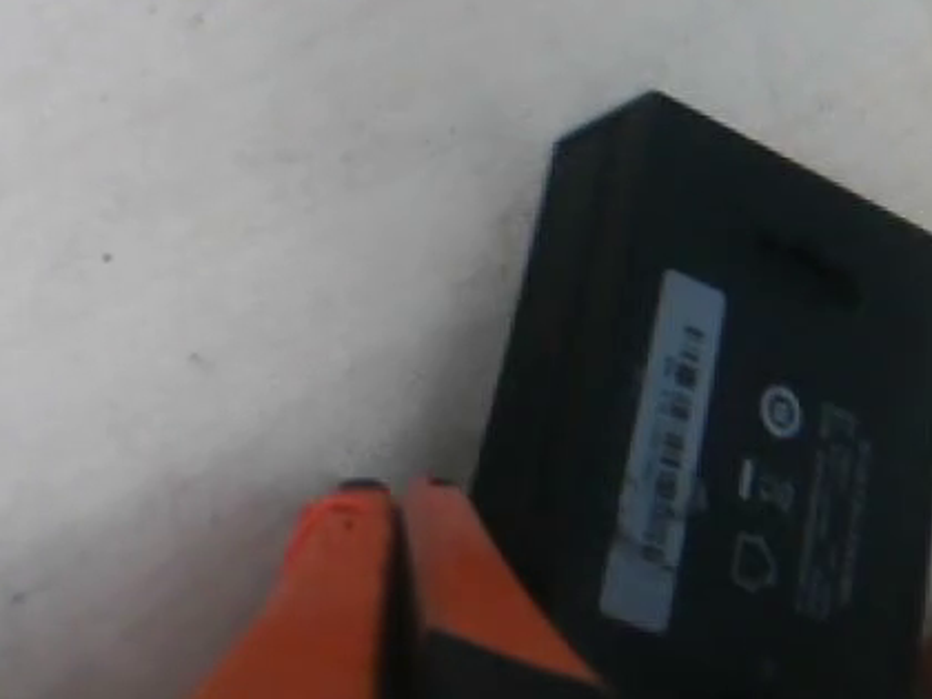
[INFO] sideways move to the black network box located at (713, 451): Right by 3.4 cm
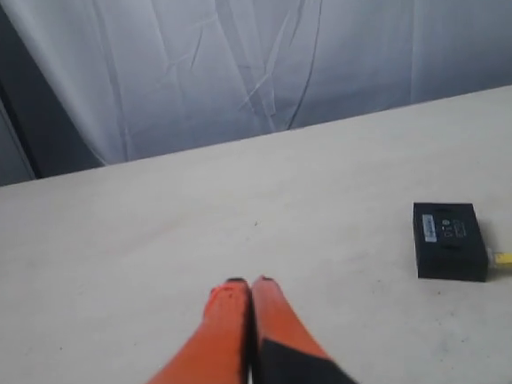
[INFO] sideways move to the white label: Right by 16.5 cm
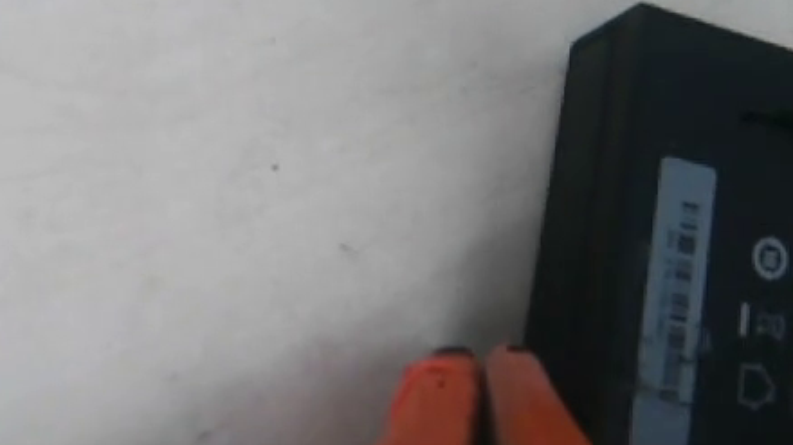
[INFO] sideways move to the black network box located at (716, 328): Right by 3.2 cm
